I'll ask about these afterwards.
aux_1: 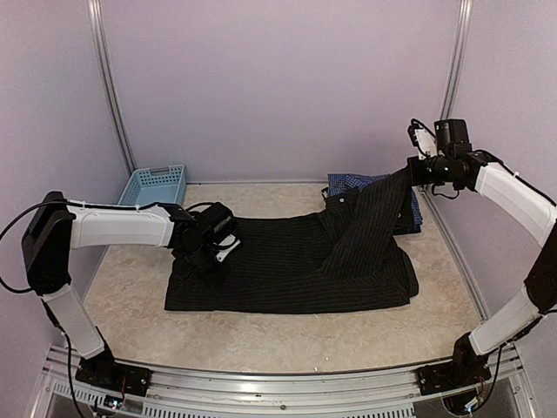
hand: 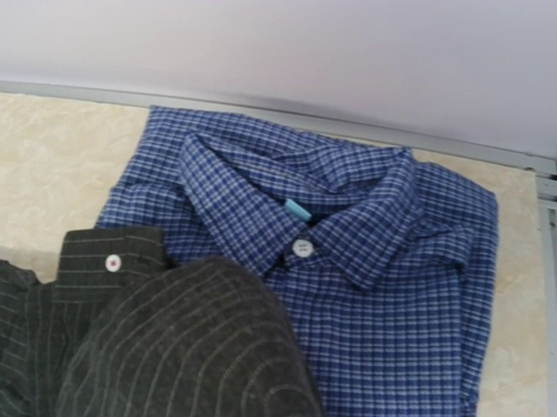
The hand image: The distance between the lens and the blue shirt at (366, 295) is two hundred ninety-two millimetres.
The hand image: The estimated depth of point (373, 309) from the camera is two hundred eighty-six millimetres.
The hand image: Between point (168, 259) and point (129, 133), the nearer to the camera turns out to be point (168, 259).
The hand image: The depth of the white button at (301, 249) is two hundred eighty-nine millimetres.
